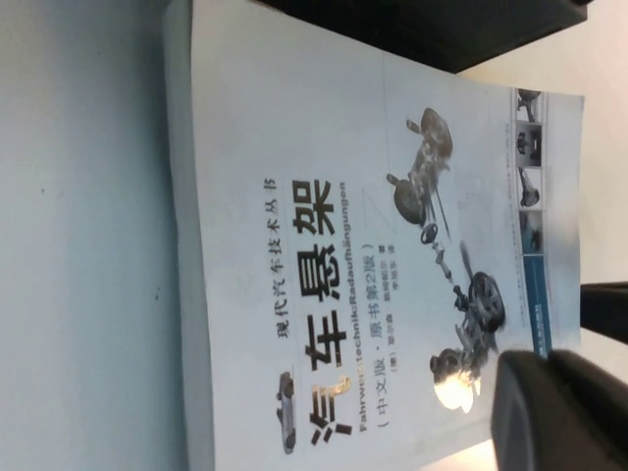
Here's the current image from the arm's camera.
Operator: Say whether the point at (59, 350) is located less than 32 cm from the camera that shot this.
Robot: Yep
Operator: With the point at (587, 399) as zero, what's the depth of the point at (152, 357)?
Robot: 13.3 cm
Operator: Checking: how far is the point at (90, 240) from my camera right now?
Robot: 21.7 cm
